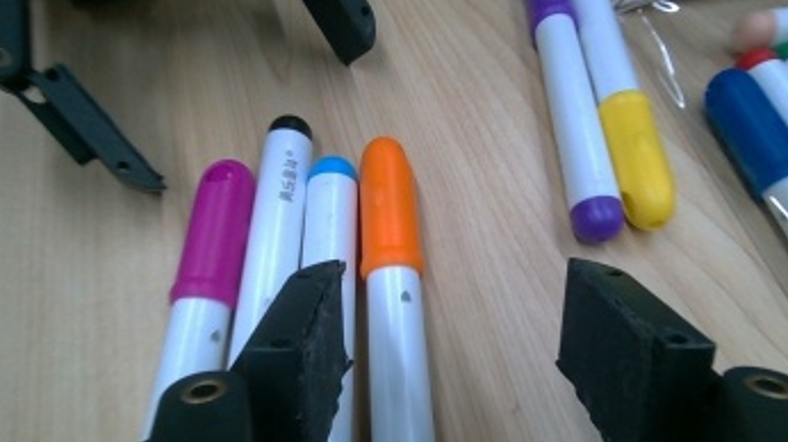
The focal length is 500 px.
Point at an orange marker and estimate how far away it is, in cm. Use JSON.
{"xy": [404, 434], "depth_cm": 11.2}
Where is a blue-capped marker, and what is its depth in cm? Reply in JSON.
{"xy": [775, 165], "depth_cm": 15.0}
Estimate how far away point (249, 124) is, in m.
0.172
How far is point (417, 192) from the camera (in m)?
0.159
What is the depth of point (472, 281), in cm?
14.5
